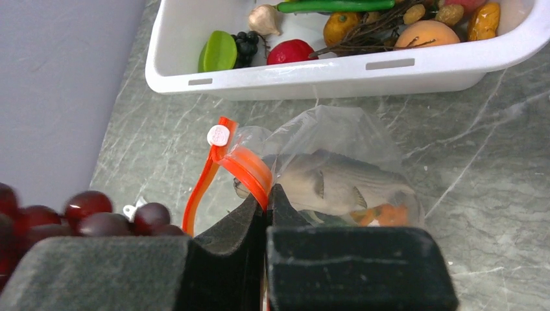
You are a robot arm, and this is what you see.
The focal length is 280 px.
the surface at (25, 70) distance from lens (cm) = 52.9
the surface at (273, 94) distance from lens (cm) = 39.4
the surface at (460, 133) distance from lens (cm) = 32.4
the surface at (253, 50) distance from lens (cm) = 45.1
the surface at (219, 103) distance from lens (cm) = 50.4
